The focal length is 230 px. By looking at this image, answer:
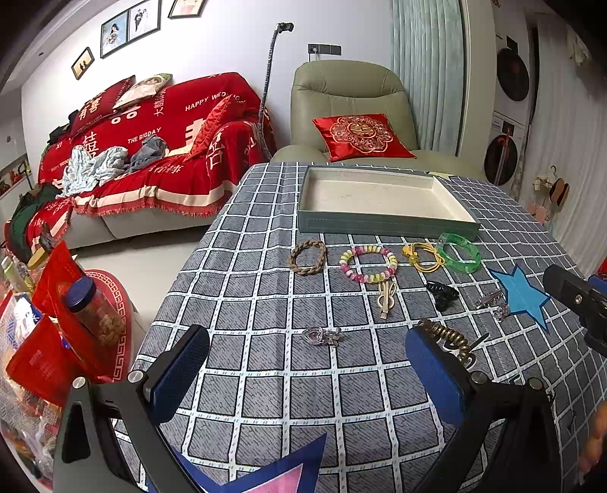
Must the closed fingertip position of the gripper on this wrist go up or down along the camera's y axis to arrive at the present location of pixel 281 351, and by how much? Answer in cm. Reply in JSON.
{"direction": "down", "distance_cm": 4.6}

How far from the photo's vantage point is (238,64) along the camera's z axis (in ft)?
4.09

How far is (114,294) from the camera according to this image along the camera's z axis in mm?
488

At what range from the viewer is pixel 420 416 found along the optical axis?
138mm

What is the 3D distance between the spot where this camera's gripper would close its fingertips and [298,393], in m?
0.08

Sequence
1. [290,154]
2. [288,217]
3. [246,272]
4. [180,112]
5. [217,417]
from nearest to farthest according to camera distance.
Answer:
[217,417], [246,272], [288,217], [290,154], [180,112]

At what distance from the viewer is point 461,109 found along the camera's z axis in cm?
93.2

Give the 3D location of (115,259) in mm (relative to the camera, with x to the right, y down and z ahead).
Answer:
(-1253, -3, 1158)

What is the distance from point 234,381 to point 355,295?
0.484 feet

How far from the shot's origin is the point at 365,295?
0.24 metres

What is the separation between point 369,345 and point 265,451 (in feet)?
0.41

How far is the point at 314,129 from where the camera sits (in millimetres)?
1151

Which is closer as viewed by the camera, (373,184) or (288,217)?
(288,217)

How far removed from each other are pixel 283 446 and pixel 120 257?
1.60m

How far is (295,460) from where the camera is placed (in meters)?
0.12

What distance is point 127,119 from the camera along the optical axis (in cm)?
112.1

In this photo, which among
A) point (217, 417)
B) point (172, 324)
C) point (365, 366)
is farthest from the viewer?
point (172, 324)

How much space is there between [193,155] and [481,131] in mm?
1687

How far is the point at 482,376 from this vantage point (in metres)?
0.06

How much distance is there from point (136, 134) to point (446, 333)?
196.6 cm

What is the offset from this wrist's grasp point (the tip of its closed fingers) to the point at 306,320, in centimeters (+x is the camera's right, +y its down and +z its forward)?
(0.1, 2.4, 8.9)

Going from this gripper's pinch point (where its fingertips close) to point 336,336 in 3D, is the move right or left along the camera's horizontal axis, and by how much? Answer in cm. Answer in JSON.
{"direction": "right", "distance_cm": 2.7}

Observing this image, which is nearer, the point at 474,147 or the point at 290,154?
the point at 290,154

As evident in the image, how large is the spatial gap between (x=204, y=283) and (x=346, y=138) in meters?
0.97

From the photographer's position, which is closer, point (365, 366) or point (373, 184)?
point (365, 366)

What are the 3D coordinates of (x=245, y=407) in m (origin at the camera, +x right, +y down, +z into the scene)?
(-0.048, 0.118, 0.155)

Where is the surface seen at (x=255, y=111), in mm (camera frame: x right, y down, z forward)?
(-338, -982, 1307)
